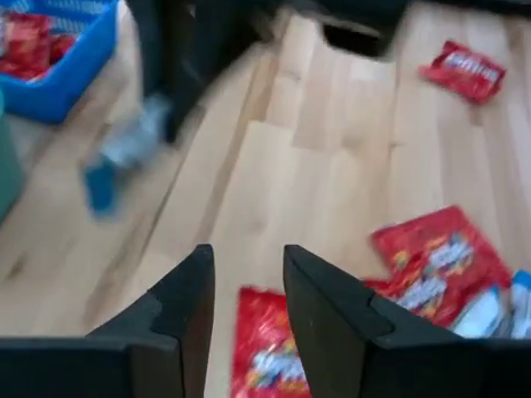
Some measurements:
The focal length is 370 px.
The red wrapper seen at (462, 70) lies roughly 40.5 centimetres from the fingertips.
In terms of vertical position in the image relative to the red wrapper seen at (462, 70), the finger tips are further down.
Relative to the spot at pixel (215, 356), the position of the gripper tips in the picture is higher.
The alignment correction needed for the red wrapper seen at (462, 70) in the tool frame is 25.0 centimetres to the right and 4.8 centimetres up.
